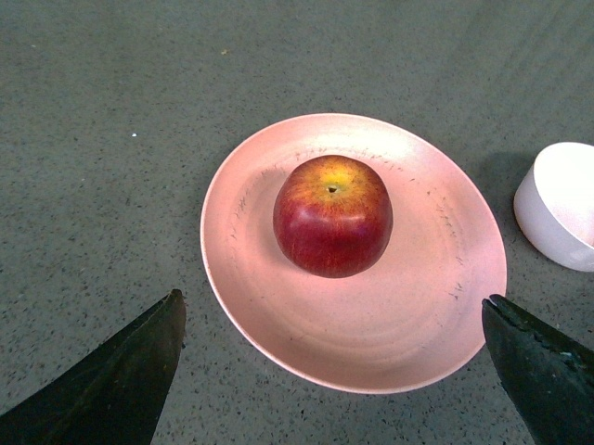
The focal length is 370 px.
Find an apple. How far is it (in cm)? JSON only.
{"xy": [331, 229], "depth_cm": 21.4}
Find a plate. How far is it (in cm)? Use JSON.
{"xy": [408, 314], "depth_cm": 25.9}
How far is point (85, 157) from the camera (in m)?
0.297
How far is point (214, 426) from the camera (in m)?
0.212
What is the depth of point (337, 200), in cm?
21.8
